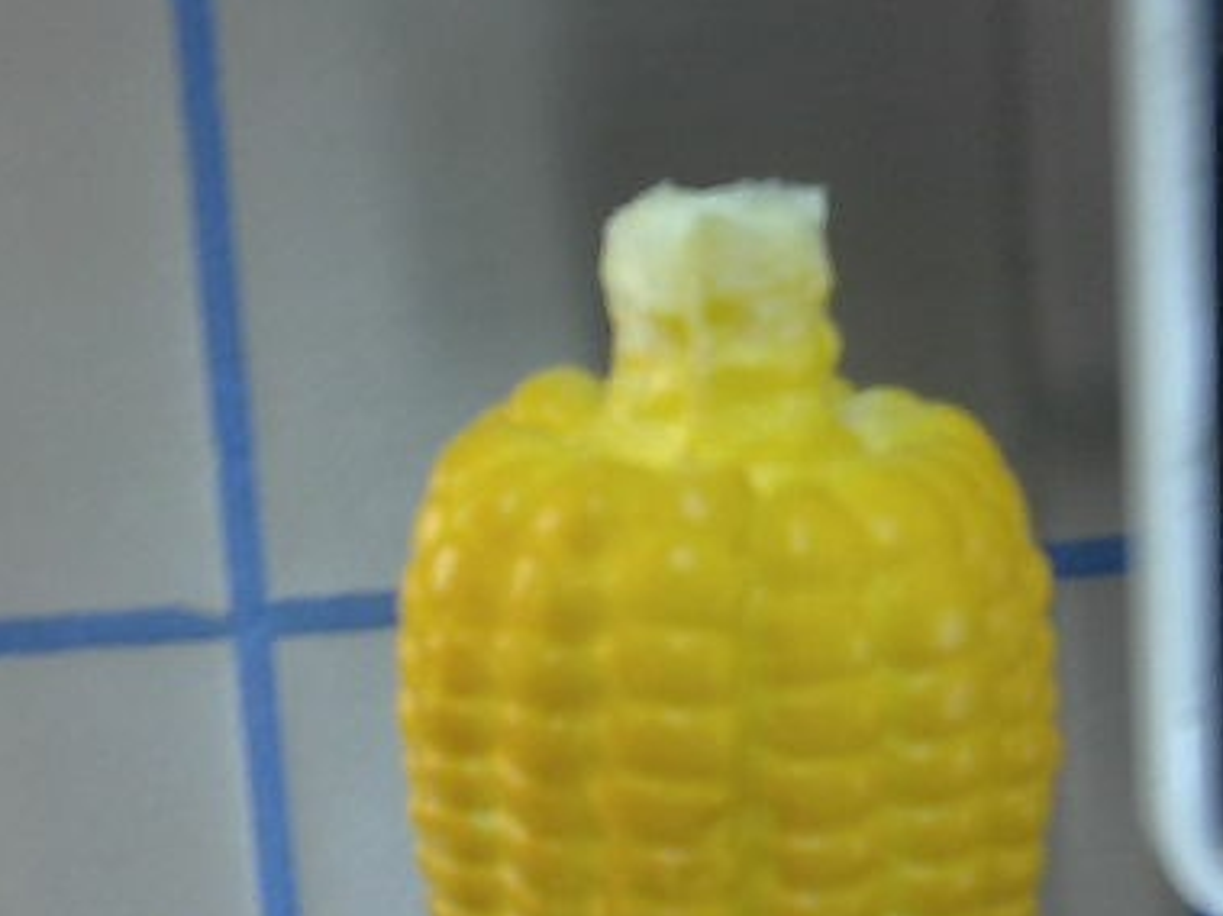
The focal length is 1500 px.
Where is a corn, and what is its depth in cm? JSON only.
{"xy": [730, 691], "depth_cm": 9.8}
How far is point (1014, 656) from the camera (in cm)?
10.3
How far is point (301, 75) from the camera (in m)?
0.361
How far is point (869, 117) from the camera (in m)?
0.364
